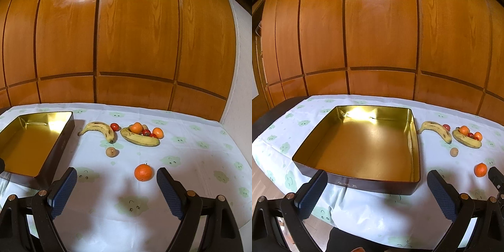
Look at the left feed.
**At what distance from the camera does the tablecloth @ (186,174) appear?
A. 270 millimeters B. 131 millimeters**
A

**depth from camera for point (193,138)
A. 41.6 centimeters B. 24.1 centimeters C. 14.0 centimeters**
A

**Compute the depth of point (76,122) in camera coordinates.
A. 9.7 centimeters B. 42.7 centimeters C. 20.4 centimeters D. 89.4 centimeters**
B

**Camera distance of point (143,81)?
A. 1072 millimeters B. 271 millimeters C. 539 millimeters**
C

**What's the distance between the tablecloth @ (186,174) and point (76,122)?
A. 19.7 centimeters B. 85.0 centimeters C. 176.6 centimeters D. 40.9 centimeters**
D

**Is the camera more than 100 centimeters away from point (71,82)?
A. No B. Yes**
A

